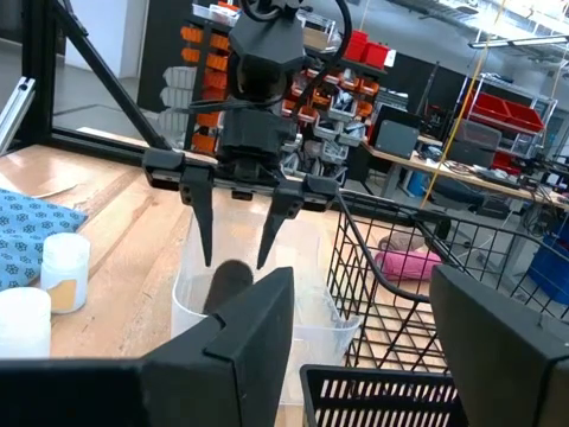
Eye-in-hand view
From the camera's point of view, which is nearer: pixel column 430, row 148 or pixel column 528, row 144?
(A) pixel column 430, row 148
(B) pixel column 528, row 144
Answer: (A) pixel column 430, row 148
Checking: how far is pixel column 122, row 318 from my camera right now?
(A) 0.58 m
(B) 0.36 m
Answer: (B) 0.36 m
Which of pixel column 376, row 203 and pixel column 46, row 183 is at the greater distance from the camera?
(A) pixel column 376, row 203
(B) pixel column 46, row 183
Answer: (A) pixel column 376, row 203
